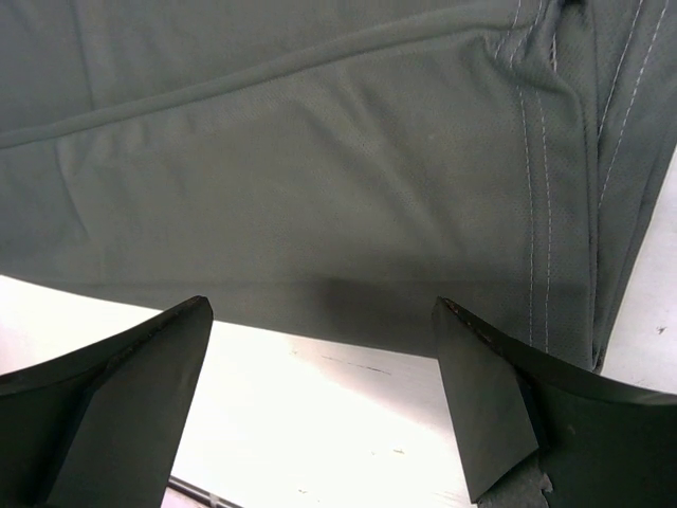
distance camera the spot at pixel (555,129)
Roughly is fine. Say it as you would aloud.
Six inches
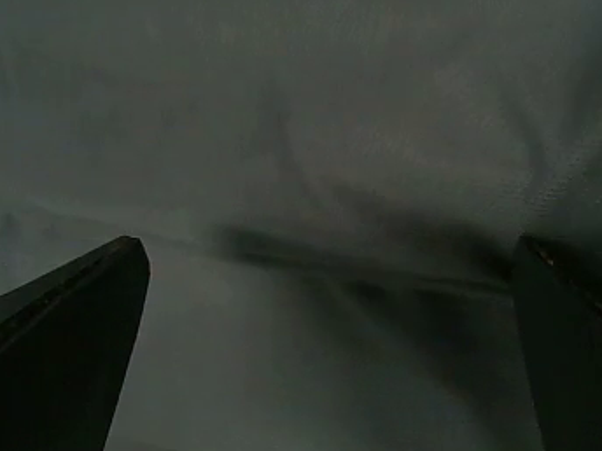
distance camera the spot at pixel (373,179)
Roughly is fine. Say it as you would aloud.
Six inches
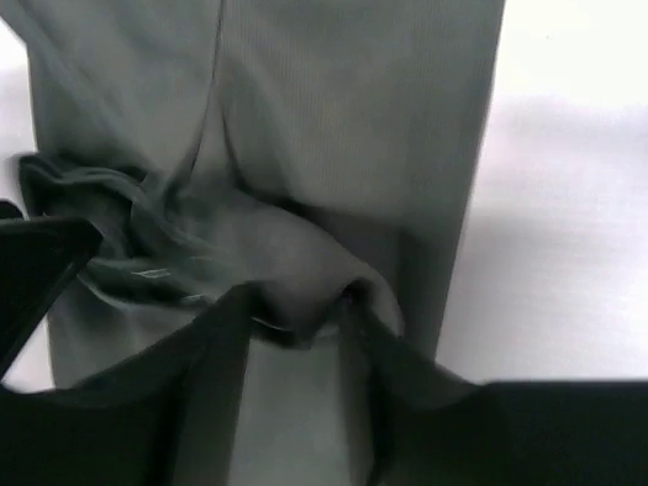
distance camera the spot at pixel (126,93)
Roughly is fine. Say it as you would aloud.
Eight inches
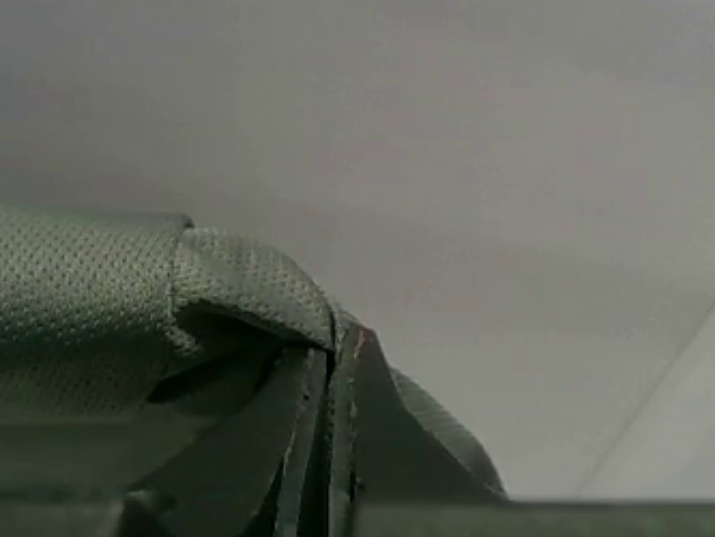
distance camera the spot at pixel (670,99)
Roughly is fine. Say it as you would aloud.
Twenty-one inches
